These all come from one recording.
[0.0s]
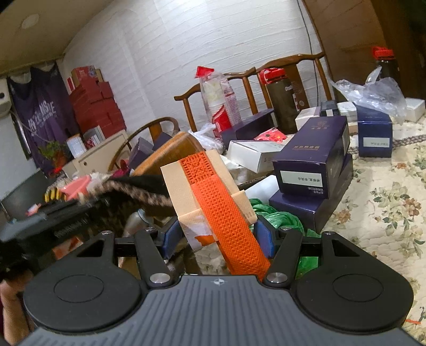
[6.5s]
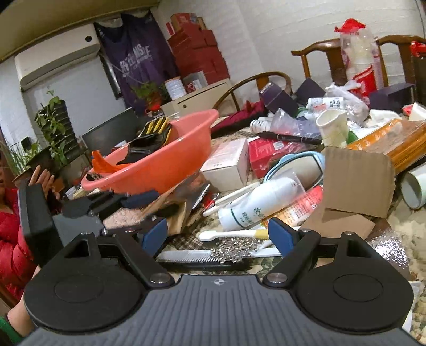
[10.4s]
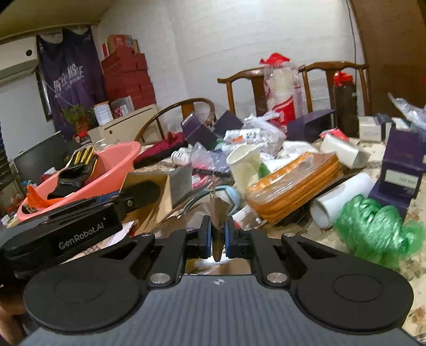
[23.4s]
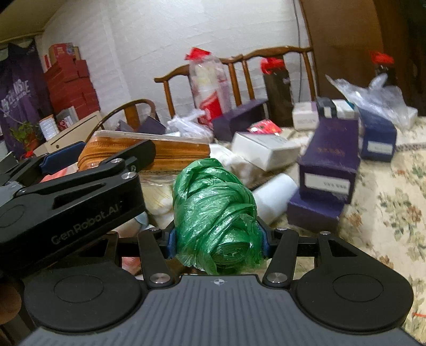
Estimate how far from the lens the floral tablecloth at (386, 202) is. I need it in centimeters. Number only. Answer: 18.8
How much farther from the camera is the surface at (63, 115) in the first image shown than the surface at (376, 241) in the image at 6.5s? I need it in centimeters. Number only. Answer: 135.8
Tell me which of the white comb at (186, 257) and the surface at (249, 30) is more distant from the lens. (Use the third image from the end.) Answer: surface at (249, 30)
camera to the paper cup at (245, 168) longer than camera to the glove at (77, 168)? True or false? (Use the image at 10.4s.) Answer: false
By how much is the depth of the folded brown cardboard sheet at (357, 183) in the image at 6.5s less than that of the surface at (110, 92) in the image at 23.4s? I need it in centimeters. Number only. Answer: 128.5
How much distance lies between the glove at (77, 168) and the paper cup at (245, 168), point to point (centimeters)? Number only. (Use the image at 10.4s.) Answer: 45.6
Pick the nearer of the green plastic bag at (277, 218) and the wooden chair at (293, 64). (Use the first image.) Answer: green plastic bag
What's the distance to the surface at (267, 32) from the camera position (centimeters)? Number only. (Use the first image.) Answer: 109.9
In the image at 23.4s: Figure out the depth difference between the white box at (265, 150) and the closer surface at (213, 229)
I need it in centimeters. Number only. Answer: 13.9
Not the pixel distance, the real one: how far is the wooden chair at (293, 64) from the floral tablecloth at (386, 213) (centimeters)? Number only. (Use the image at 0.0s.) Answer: 110.9
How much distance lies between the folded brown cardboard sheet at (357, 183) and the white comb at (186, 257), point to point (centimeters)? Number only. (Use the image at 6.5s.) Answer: 19.2
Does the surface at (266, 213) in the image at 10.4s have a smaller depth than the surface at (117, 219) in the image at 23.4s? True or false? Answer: false
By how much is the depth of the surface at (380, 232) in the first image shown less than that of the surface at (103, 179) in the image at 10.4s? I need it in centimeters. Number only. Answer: 14.1
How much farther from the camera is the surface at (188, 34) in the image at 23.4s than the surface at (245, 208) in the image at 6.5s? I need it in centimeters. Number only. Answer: 90.3
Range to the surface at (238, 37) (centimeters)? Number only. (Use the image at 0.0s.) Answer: 114.6
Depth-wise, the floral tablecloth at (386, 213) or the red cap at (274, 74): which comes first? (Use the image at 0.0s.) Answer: floral tablecloth
